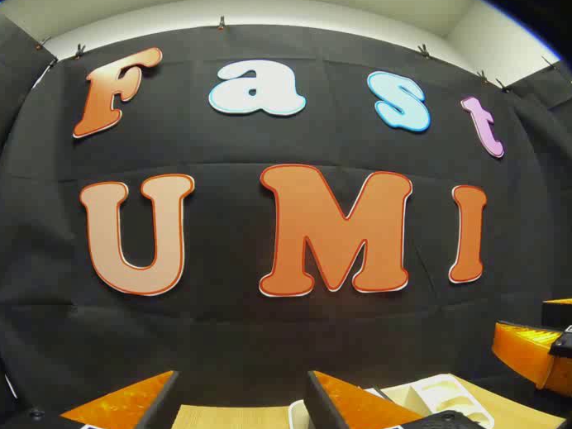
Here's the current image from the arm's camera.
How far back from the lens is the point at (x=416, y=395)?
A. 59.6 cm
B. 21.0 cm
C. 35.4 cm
C

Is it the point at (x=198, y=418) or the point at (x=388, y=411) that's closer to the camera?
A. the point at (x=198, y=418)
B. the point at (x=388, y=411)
B

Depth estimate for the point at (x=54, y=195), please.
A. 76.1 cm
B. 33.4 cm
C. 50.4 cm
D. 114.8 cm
C

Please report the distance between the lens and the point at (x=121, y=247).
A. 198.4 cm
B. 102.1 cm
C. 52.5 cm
C

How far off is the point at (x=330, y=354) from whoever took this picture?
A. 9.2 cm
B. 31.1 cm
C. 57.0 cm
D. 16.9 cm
C

